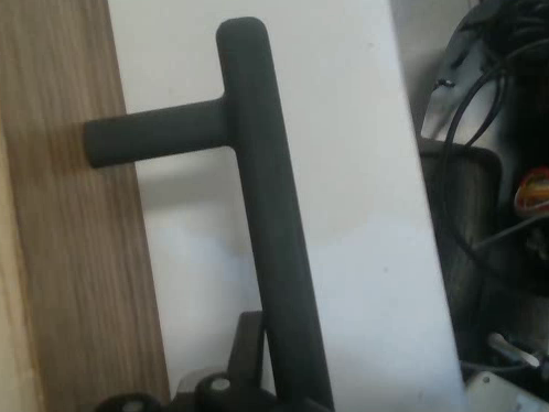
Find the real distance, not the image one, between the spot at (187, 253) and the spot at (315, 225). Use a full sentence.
The spot at (315, 225) lies at a distance from the spot at (187, 253) of about 0.050 m.

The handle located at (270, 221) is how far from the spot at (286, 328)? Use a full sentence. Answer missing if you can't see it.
The straight-line distance between the spot at (286, 328) and the handle located at (270, 221) is 0.027 m.

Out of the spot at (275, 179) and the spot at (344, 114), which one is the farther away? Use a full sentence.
Of the spot at (275, 179) and the spot at (344, 114), the one sitting further away is the spot at (344, 114).

